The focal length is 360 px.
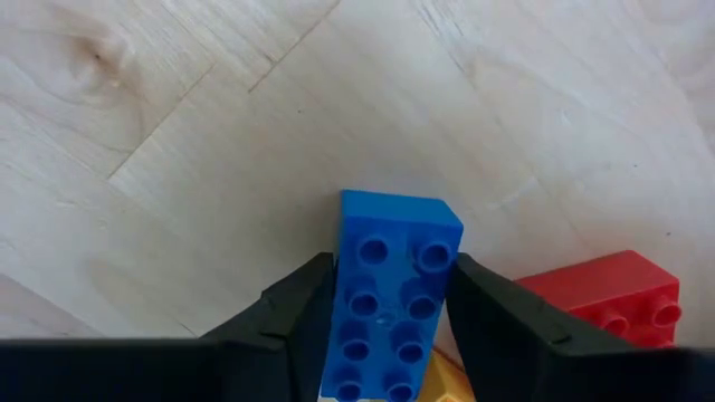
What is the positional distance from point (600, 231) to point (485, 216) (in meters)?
0.042

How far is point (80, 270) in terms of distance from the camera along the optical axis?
0.113 metres

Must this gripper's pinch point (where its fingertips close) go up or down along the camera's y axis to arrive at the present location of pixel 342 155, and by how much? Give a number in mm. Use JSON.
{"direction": "up", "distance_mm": 33}

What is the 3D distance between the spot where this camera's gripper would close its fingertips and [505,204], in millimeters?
42

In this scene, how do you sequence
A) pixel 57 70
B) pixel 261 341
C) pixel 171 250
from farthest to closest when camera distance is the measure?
pixel 171 250 → pixel 57 70 → pixel 261 341

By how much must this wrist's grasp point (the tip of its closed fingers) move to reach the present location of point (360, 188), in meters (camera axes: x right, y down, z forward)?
(-0.010, -0.023, 0.001)

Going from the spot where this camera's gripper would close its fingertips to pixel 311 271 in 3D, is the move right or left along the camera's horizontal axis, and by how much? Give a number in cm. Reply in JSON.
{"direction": "left", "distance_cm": 2.2}

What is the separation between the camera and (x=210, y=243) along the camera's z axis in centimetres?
11.3

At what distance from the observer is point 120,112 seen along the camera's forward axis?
3.81 inches

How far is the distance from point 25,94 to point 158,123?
3.3 cm

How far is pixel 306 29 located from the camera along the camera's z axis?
0.093 metres

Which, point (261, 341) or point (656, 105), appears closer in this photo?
point (261, 341)

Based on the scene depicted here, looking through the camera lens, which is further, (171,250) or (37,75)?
(171,250)

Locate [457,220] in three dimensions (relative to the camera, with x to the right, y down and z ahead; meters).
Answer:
(0.027, 0.004, 0.099)

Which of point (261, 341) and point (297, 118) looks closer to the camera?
point (261, 341)

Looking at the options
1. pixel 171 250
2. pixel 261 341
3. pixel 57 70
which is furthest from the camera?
pixel 171 250

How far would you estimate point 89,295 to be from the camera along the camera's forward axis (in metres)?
0.117

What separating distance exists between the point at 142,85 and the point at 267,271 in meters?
0.065

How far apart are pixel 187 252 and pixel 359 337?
2.35 inches

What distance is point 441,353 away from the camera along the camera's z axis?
13.6 cm

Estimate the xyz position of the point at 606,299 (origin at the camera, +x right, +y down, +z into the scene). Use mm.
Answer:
(76, 29, 109)

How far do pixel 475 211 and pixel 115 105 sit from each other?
0.108 metres

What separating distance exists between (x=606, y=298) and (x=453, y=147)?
66 millimetres

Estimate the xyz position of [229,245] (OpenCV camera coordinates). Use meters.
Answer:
(-0.040, 0.013, 0.114)

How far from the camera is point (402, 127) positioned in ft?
0.341

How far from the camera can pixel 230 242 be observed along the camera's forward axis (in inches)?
4.47

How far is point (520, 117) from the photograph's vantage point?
0.105 metres
